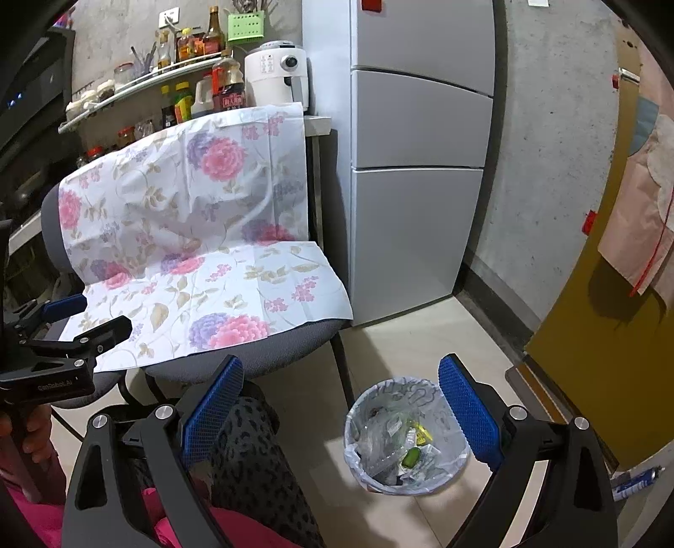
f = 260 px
How far from the camera would you say the trash bin at <406, 442> is in centimetres? Format: JSON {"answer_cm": 55.2}
What is the true 3D distance from the trash bin at <406, 442> to the white air fryer at <277, 76> in centimetres? Format: JSON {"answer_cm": 114.2}
Estimate the real-world distance between the grey fridge at <421, 168> and point <436, 495>. [centimetres] Format: JSON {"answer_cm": 94.6}
